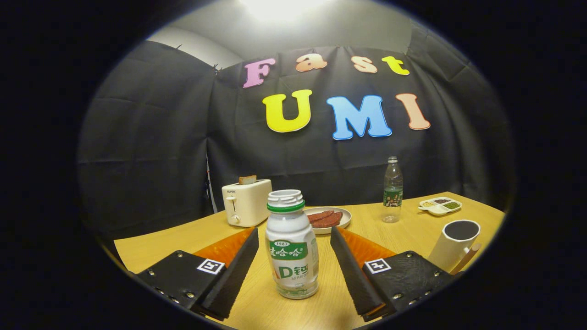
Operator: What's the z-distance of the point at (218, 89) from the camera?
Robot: 35.0 in, roughly.
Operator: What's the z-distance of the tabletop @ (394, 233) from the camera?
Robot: 11.6 in, roughly.
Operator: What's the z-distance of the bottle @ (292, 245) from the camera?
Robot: 4.9 in, roughly.
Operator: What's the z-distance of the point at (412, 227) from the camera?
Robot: 11.6 in, roughly.
